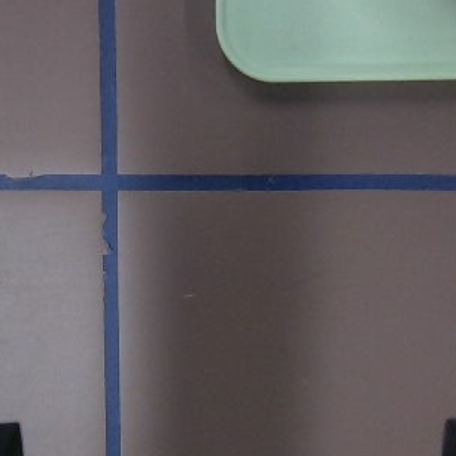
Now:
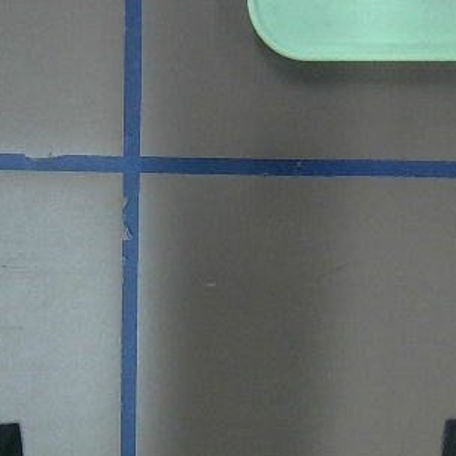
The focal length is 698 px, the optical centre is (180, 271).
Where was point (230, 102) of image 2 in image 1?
[203, 121]
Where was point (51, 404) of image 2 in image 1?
[37, 414]
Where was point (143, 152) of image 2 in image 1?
[120, 171]
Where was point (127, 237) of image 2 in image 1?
[107, 252]
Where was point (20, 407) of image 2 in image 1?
[7, 418]
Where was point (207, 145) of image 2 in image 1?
[182, 162]
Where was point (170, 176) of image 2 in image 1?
[147, 193]
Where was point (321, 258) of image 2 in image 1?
[293, 268]
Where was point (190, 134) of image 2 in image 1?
[165, 153]
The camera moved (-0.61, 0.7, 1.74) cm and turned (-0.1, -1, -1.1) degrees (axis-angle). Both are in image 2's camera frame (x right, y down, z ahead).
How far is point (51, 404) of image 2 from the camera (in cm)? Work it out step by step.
Match in image 1: (37, 414)
Lens distortion: small
With the camera's turn undone = (37, 414) rotated by (0.1, 1, 1.1) degrees = (47, 410)
Shift in y = 410 - 404 = 6 px, too small to triangulate
Depth by eye ≈ 45.1 cm
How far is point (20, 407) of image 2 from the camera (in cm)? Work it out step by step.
Match in image 1: (7, 418)
Lens distortion: small
With the camera's turn undone = (7, 418) rotated by (0.1, 1, 1.1) degrees = (17, 413)
Shift in y = 413 - 407 = 6 px, too small to triangulate
Depth by eye ≈ 45.2 cm
